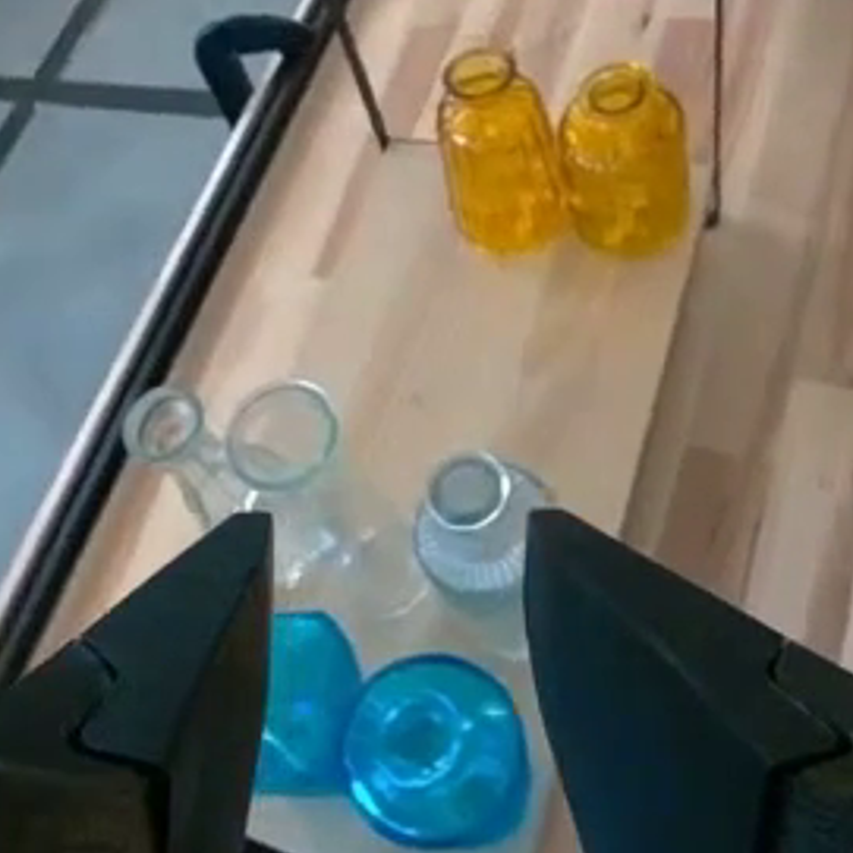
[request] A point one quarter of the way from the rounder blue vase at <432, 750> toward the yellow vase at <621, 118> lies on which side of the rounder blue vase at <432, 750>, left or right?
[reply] Right
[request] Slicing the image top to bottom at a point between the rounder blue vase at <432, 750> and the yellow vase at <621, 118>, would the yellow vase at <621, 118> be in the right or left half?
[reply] Right
